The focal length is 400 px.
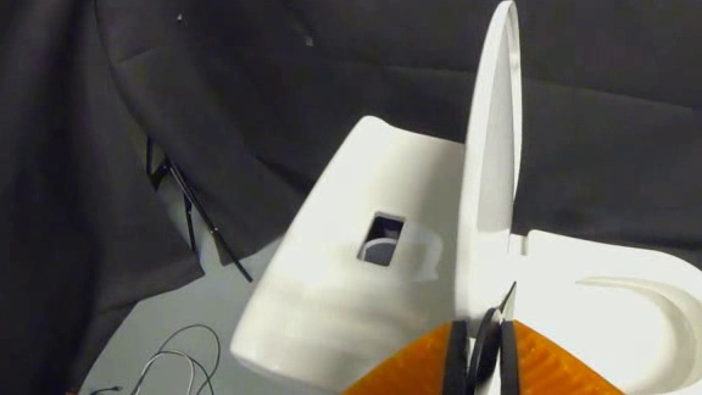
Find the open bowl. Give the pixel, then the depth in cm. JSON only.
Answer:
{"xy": [659, 318], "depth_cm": 53.4}

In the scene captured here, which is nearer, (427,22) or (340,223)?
(340,223)

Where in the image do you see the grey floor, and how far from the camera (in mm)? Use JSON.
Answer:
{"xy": [209, 312], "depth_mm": 1009}

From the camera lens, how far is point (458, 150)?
0.50 m

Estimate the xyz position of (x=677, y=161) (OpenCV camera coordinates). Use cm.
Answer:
(66.9, -7.9, 62.7)

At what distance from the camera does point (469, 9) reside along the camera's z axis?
21.16 inches

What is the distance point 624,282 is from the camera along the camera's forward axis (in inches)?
21.49

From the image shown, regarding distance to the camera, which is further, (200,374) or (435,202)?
(200,374)

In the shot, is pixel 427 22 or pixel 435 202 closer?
pixel 435 202

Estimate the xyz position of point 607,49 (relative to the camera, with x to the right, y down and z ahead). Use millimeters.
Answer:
(402, -282, 510)

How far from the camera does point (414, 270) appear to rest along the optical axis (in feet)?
1.19

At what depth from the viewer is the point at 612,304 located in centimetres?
58.7

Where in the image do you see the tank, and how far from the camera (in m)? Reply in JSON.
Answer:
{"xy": [319, 288], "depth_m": 0.346}

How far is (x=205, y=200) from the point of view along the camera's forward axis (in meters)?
1.00

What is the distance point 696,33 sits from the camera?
1.374 ft

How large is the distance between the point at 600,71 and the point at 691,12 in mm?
209

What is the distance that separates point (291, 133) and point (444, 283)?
0.59m

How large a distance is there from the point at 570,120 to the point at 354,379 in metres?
0.63

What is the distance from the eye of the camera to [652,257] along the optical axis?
0.53 m

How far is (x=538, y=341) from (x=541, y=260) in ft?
1.54
